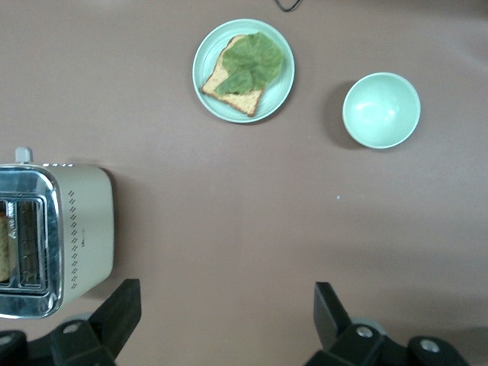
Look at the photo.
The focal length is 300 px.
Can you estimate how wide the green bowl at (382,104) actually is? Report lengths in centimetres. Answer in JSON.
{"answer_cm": 13.7}
